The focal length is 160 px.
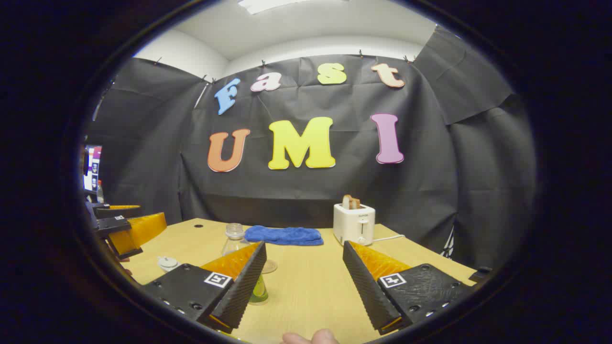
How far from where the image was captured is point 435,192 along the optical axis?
622mm

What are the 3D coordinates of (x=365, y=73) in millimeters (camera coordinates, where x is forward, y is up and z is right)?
(834, 868, 428)

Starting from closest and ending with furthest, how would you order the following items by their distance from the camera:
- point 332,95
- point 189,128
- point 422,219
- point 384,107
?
point 422,219, point 384,107, point 332,95, point 189,128

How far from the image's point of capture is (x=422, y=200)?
0.65 m

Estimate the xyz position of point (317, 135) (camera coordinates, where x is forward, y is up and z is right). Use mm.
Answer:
(814, 253, 56)

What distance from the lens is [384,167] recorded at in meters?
0.71

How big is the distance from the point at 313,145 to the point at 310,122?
17.0cm

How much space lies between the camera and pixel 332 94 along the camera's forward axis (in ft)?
2.81

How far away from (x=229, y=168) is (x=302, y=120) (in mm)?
567

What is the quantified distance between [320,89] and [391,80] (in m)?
0.53

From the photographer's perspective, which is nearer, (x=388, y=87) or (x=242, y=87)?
(x=388, y=87)

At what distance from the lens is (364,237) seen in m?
0.49

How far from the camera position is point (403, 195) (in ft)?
2.23

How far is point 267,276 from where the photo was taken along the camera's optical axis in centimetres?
33.0

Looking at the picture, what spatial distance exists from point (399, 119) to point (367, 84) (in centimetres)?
38.4

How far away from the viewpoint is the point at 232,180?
0.86 metres

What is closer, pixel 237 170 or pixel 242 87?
pixel 237 170

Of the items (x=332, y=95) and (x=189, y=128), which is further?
(x=189, y=128)

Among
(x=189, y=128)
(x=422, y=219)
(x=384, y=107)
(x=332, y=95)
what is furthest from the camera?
(x=189, y=128)

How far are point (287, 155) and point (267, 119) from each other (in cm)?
32.9

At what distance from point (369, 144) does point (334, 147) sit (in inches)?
7.49

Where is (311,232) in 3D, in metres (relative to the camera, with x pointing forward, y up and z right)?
(0.641, -0.288, 0.015)

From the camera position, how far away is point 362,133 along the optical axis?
759 mm
